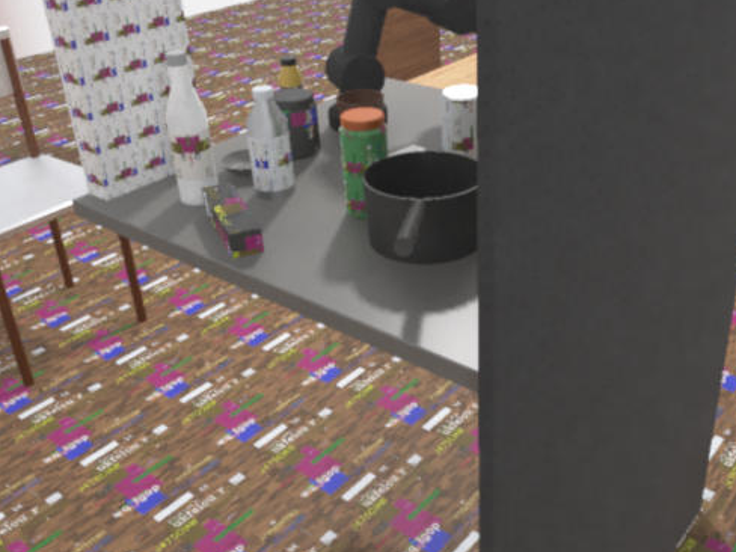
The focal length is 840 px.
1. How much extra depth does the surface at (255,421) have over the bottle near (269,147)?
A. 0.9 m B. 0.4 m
A.
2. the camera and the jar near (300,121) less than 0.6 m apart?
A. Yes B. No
B.
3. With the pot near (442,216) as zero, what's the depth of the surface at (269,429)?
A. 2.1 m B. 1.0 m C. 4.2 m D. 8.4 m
B.
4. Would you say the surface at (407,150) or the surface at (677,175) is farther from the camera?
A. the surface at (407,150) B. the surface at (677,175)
A.
